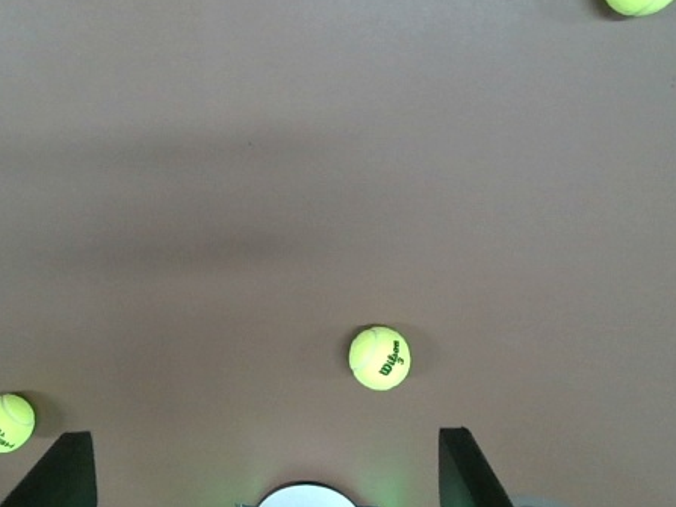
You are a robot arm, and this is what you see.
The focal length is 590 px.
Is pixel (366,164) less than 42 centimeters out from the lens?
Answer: no
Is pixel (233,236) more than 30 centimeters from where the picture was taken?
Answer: yes
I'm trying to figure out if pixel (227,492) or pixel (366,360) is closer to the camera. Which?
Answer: pixel (366,360)
